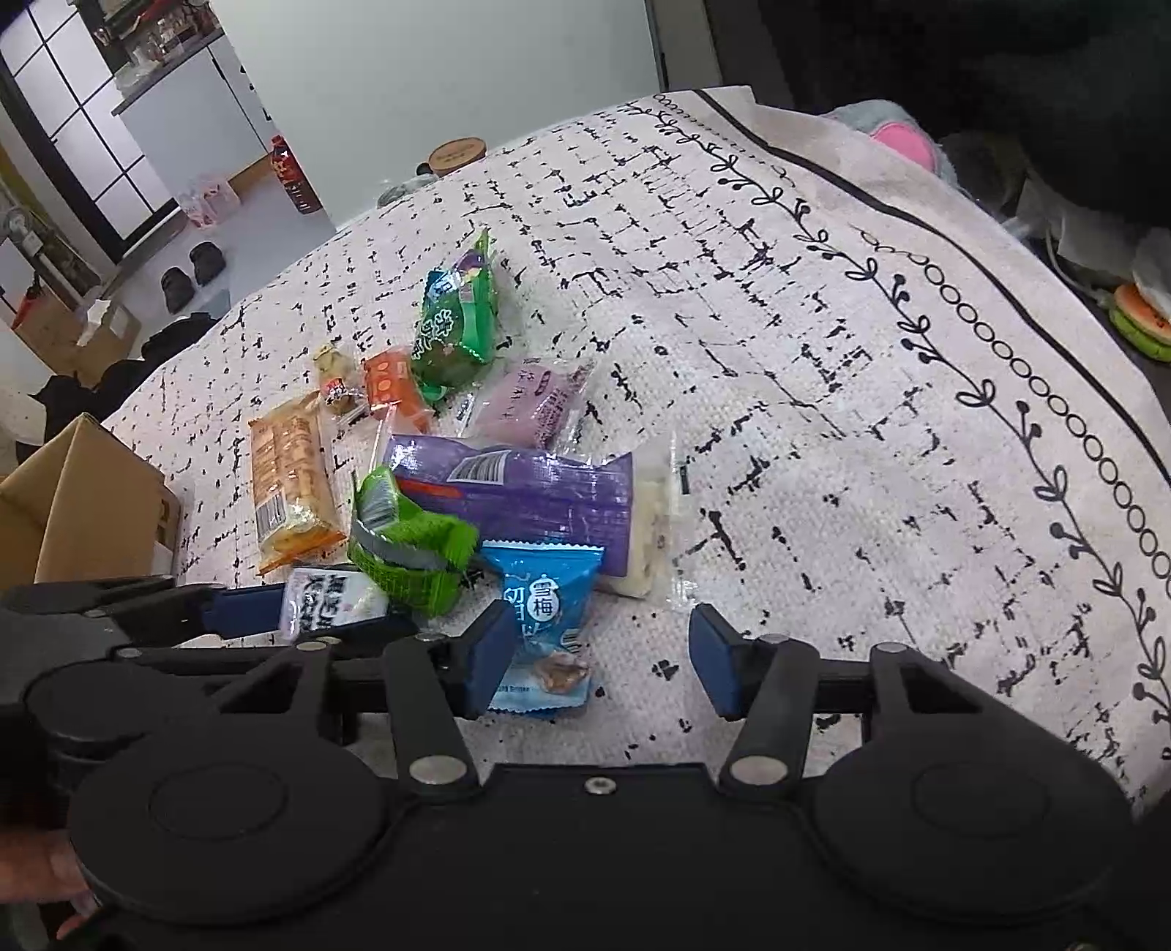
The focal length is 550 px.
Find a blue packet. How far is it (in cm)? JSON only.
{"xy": [547, 582], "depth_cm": 17.1}
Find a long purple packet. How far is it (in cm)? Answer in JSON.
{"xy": [514, 493], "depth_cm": 18.9}
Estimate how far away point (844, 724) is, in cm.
14.7
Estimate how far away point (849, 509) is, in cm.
17.2
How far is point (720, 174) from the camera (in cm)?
27.7
